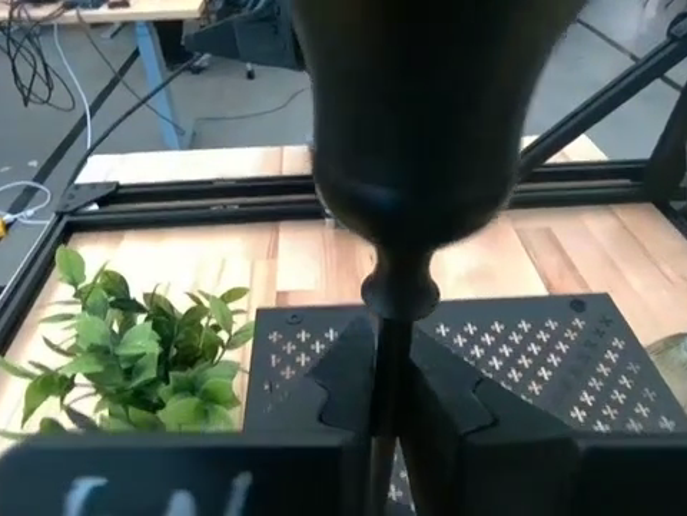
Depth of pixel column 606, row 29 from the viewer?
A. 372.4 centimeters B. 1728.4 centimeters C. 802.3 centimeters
A. 372.4 centimeters
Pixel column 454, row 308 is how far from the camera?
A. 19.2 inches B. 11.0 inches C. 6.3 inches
B. 11.0 inches
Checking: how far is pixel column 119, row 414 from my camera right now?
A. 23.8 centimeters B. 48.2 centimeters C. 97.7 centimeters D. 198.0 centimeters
A. 23.8 centimeters
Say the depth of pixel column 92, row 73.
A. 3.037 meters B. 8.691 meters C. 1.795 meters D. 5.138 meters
A. 3.037 meters
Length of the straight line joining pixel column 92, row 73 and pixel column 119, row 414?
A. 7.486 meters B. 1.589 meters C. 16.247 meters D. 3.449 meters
D. 3.449 meters
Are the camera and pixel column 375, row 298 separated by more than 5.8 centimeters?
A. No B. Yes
B. Yes
